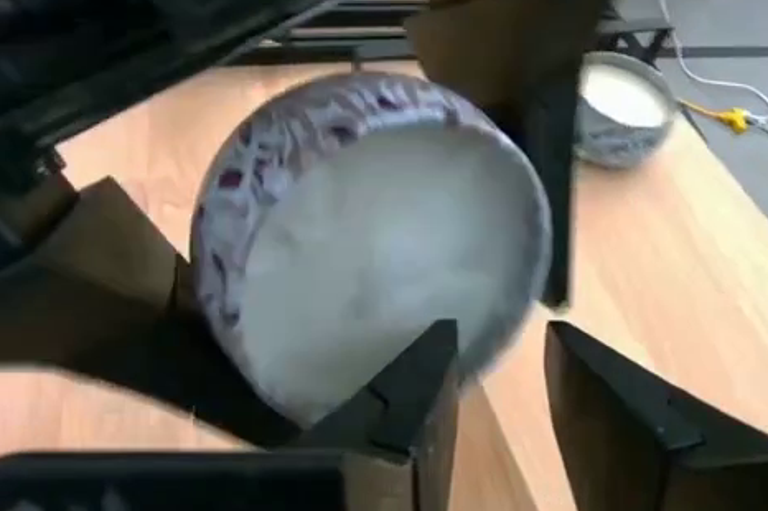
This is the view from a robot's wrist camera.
I need to center on the small speckled bowl at 313,122. Shift left or right?
Left
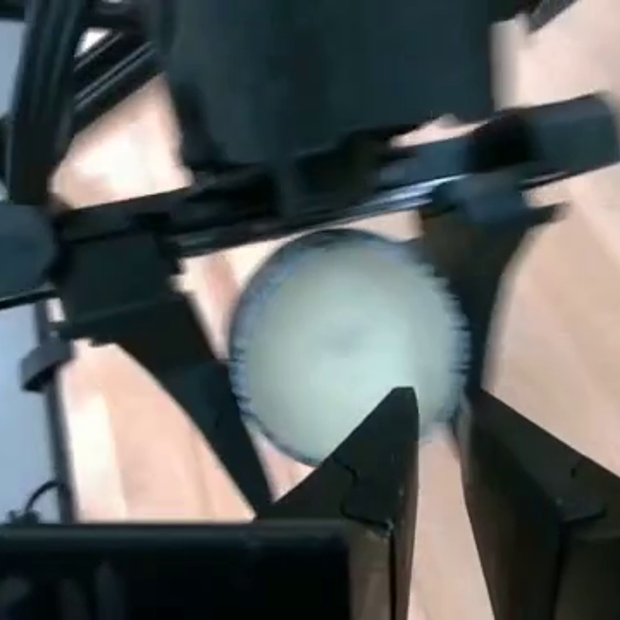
I need to center on the round tealight. Shift left or right?
Left
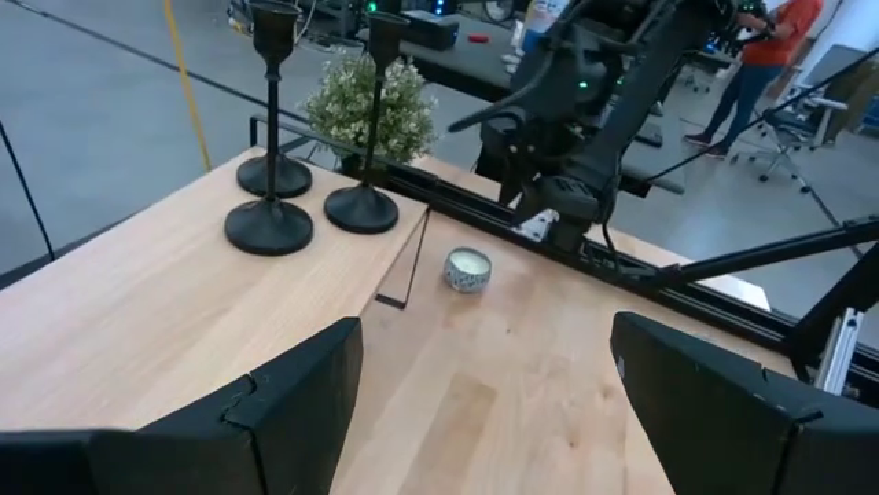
I need to center on the candle stick holder at 361,211. Shift left or right?
Left
